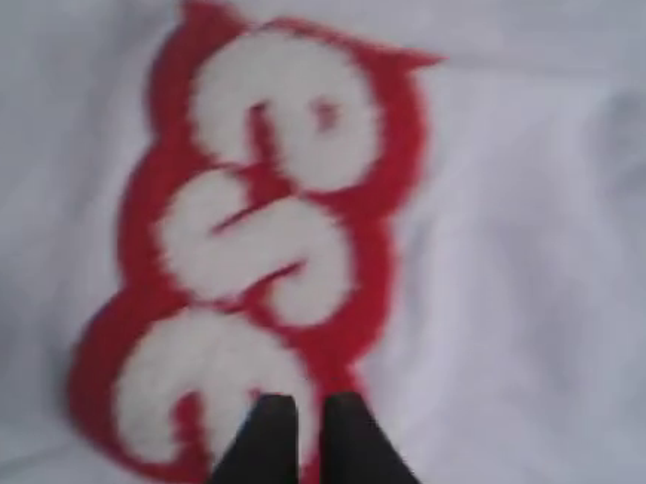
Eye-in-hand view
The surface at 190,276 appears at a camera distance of 20.5cm.
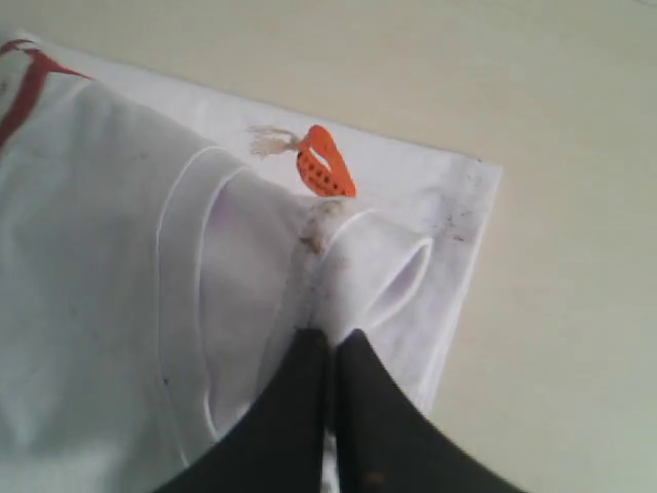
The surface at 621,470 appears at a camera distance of 26.9cm.
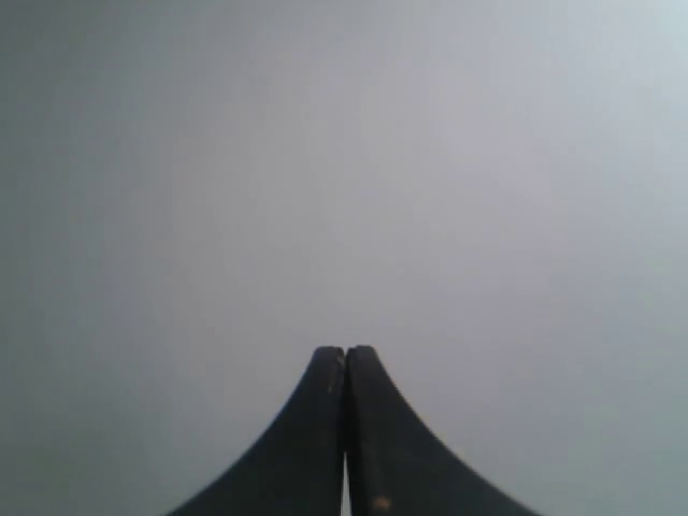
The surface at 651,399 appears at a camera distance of 55.8cm.
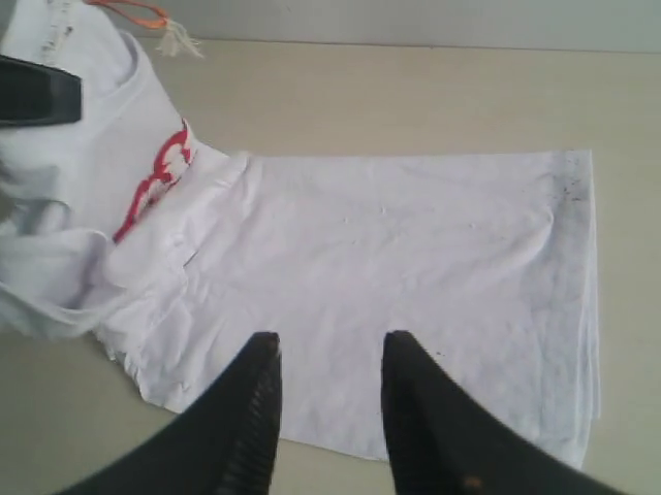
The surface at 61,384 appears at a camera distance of 44.1cm.
